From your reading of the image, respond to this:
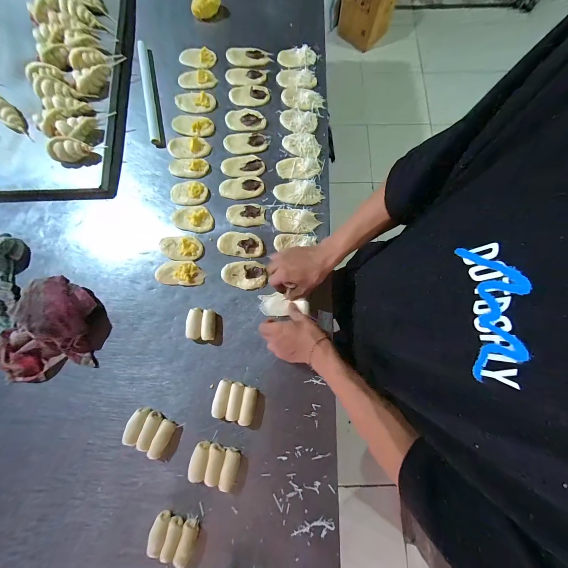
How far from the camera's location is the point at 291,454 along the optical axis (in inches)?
18.75

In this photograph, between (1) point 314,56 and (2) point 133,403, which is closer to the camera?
(2) point 133,403

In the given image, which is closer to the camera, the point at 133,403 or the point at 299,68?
the point at 133,403

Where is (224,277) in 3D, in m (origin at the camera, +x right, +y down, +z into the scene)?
(-0.126, -0.013, 0.538)

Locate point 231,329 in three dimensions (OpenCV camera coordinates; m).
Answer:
(-0.110, 0.095, 0.527)

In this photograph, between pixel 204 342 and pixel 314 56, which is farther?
pixel 314 56

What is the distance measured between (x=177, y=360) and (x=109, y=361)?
0.456 feet

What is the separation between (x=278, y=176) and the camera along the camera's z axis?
1.931 feet

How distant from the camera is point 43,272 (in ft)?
1.755

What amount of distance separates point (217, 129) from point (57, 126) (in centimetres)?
34.8

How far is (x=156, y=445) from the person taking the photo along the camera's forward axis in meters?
0.461

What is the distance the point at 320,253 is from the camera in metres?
0.439

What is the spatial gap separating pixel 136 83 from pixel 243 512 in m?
0.985

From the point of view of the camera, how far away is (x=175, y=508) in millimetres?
466

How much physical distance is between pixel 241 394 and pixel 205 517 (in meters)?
0.226

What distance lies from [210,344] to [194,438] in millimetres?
177

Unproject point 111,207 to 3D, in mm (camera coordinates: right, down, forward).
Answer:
(-391, -172, 572)

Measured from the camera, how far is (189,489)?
18.40 inches

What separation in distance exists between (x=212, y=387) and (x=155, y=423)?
0.384 feet

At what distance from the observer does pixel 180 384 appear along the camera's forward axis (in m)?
0.507

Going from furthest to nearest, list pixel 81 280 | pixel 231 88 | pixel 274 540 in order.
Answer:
1. pixel 231 88
2. pixel 81 280
3. pixel 274 540

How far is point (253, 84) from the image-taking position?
2.020ft

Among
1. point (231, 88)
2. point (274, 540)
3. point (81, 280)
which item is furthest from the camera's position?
point (231, 88)
